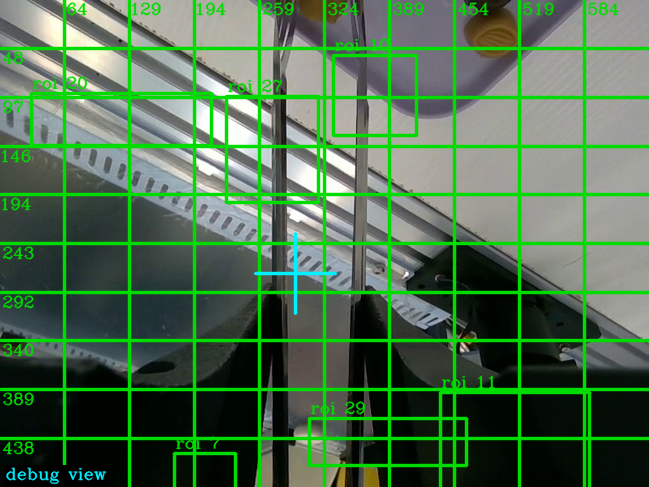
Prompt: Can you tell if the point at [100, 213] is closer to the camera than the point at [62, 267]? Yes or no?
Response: yes

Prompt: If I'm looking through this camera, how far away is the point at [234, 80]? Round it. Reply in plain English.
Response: The camera is 24 cm from the point at [234, 80].

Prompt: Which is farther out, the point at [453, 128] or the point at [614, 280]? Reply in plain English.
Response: Farther: the point at [614, 280]

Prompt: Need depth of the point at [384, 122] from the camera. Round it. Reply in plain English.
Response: I'd say 25 cm.

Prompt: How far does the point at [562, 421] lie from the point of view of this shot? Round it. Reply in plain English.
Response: Its depth is about 3 cm.

